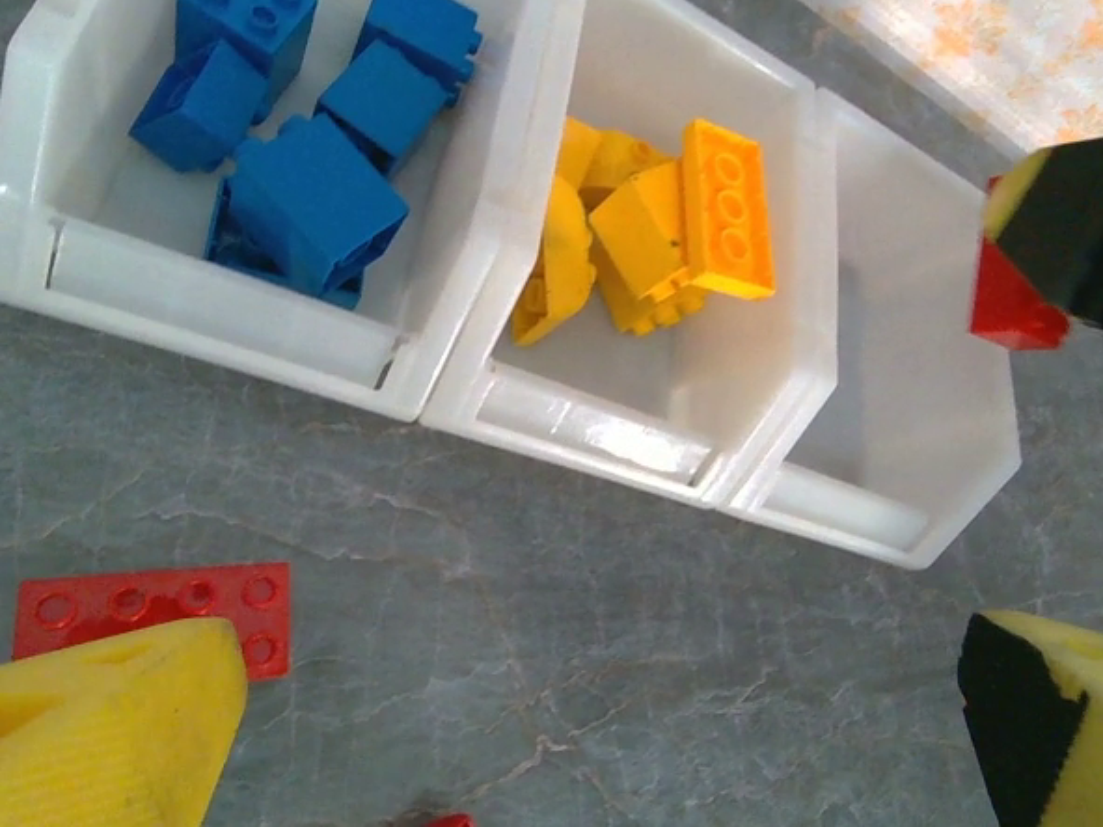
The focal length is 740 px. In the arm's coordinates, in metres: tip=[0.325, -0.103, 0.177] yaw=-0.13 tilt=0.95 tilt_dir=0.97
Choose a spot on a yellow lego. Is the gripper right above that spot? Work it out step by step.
Yellow lego: at (727, 226)
Spot straight below the gripper: (316, 656)
Offset right in the picture ≈ 0.107 m
Offset up in the picture ≈ 0.144 m
Picture right, in the arm's axes = (cos(yaw), sin(yaw)) = (cos(-0.13), sin(-0.13)) = (0.992, -0.130)
Picture up, in the arm's axes = (-sin(yaw), cos(yaw)) = (0.130, 0.992)
Move = offset right · picture right + offset up · picture up = 0.107 · (0.992, -0.130) + 0.144 · (0.130, 0.992) = (0.125, 0.129) m
Target = tip + move = (0.325, -0.103) + (0.125, 0.129) = (0.450, 0.026) m
Distance to move = √(0.125² + 0.129²) = 0.180 m
Lined up (within 0.02 m)? 0.180 ≥ 0.02, so no
